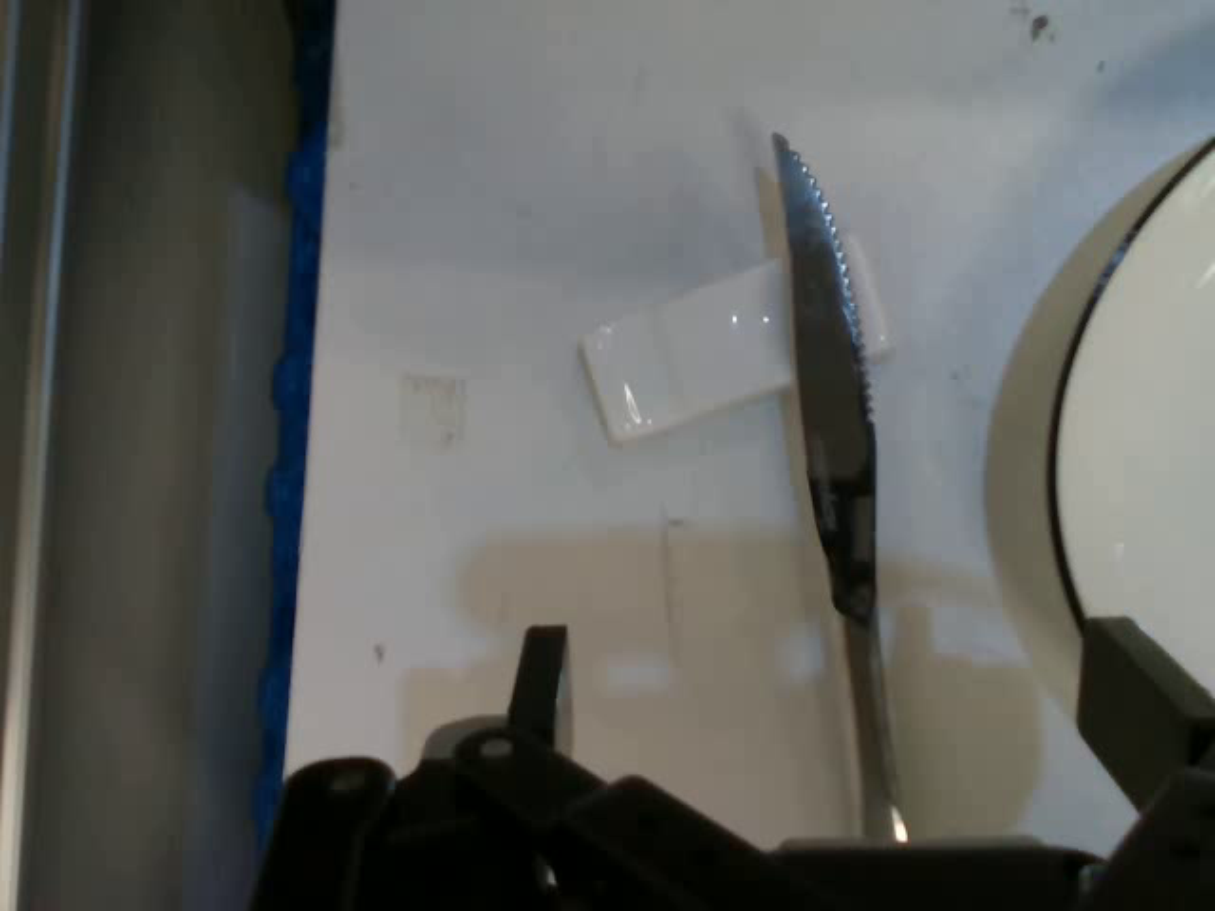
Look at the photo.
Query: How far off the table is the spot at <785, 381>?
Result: 1.6 cm
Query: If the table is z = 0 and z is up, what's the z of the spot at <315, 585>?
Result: 0.0 cm
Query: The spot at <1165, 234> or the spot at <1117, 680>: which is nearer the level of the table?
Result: The spot at <1165, 234>
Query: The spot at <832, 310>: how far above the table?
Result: 1.8 cm
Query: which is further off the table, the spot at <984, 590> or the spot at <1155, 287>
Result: The spot at <1155, 287>
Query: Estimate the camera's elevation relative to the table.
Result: 30.0 cm
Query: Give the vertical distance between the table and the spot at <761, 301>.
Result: 1.7 cm
